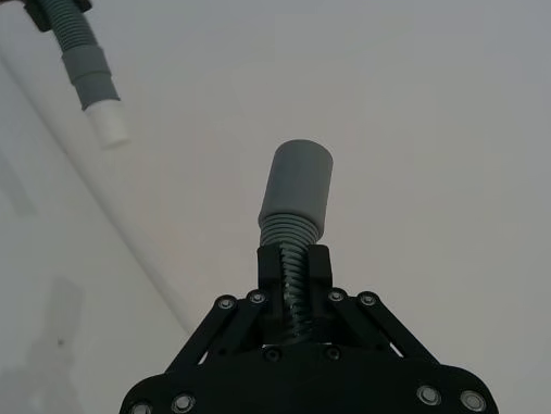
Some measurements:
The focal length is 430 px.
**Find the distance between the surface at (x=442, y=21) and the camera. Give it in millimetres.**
approximately 453 millimetres

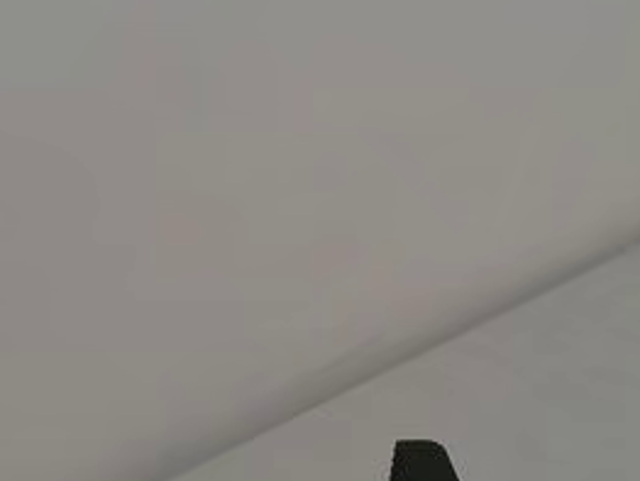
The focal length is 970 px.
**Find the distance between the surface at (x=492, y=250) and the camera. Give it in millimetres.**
approximately 481 millimetres

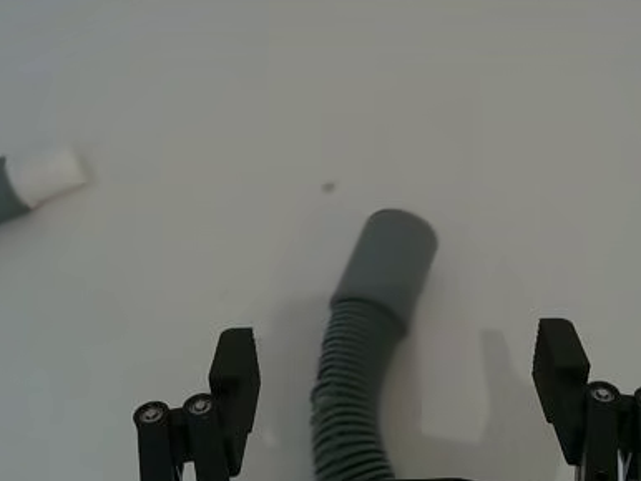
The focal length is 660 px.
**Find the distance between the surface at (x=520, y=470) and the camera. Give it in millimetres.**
approximately 194 millimetres

